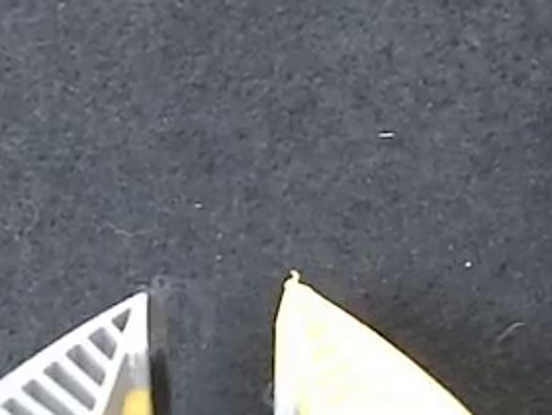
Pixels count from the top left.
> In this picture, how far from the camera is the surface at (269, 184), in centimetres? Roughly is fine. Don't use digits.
fifteen centimetres
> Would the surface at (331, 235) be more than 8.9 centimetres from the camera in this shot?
yes
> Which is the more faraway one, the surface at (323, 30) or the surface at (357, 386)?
the surface at (323, 30)
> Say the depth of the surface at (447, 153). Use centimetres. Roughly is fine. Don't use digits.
fifteen centimetres
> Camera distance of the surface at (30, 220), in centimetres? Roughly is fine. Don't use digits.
fifteen centimetres
